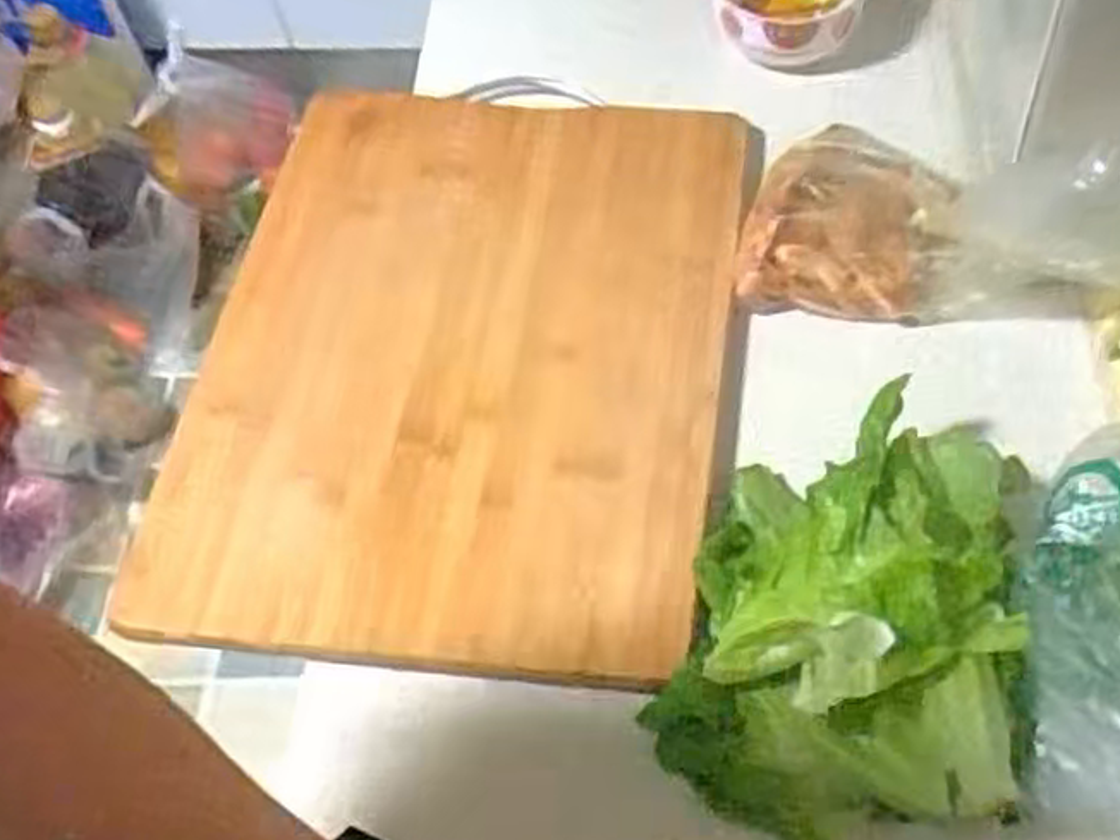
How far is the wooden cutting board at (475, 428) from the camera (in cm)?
69.8
